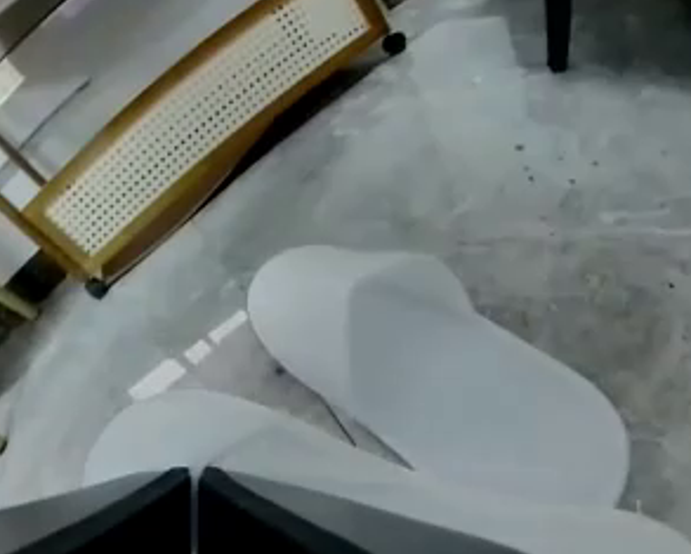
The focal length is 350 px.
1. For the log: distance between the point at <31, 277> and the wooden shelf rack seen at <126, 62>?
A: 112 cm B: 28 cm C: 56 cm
C: 56 cm
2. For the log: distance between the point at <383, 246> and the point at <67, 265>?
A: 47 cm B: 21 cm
A: 47 cm
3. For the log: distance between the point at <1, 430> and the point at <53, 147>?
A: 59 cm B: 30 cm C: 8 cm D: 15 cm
A: 59 cm
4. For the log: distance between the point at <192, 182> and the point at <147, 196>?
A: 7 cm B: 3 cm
A: 7 cm
